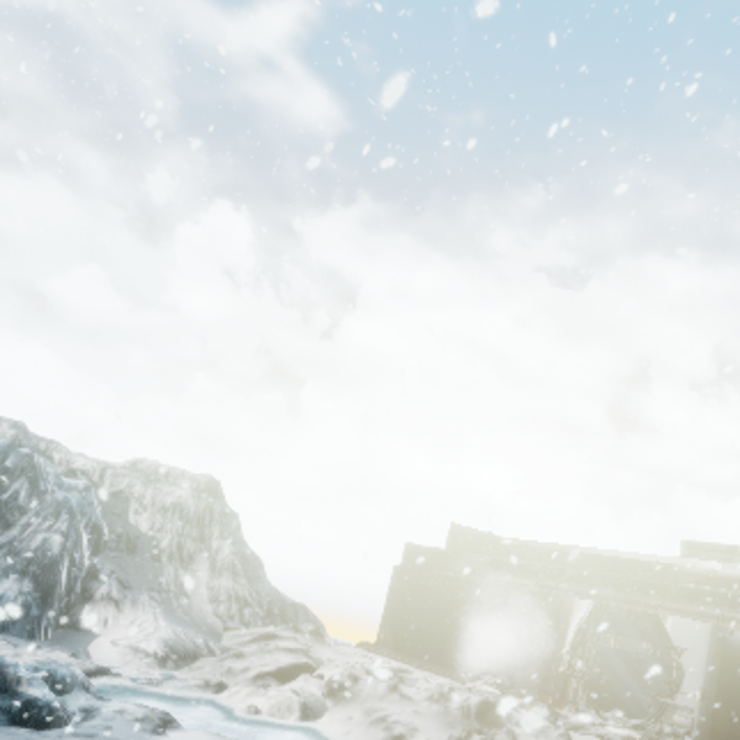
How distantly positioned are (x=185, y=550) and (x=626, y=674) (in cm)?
1638

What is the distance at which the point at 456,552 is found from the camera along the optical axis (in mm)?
24743

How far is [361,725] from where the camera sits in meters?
15.2

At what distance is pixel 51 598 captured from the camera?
2065 cm

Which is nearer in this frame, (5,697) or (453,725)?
(5,697)

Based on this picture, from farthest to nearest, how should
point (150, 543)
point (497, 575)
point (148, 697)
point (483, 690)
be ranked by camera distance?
1. point (150, 543)
2. point (497, 575)
3. point (483, 690)
4. point (148, 697)

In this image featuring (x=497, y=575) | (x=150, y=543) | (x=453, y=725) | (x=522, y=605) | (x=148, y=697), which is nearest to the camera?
(x=453, y=725)

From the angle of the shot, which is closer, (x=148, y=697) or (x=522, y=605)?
(x=148, y=697)

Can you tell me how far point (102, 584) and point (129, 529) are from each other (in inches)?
141

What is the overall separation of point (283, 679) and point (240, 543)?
9493mm

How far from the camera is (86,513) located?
2464 centimetres

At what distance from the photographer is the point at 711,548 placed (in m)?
21.6

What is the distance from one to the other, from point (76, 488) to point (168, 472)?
10.6 ft

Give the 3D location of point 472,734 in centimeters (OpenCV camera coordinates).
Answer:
(207, 739, 1389)

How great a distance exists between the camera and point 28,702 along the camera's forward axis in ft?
40.1

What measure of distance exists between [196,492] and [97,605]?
21.4 ft

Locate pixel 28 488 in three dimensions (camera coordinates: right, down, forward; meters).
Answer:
(-9.79, 3.82, 24.07)

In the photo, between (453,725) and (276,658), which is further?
(276,658)

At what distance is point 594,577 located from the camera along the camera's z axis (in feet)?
81.1

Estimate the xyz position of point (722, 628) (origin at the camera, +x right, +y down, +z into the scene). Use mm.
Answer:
(7899, 5866, 14762)

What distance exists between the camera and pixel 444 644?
865 inches

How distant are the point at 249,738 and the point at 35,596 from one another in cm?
842

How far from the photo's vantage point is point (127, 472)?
28.2 meters
